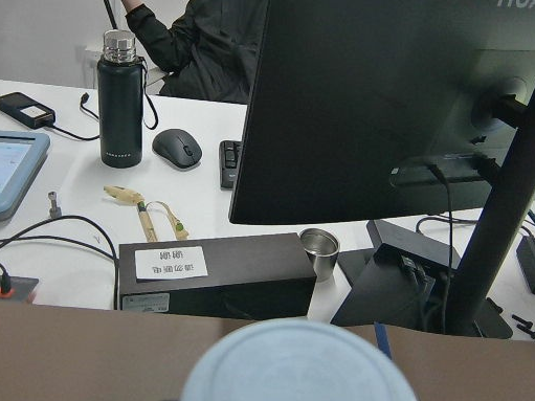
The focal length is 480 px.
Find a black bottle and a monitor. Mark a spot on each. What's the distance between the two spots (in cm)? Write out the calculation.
Black bottle: pixel (118, 65), depth ≈ 74.6 cm
Monitor: pixel (411, 38), depth ≈ 43.6 cm
Gap across the image ≈ 34.8 cm
Depth gap = 74.6 - 43.6 = 31.0 cm
Straight-line distance = sqrt(gap across the image^2 + depth gap^2) = sqrt(34.8^2 + 31.0^2) = 46.6 cm
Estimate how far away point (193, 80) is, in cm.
133.4
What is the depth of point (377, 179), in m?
0.533
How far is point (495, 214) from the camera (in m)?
0.499
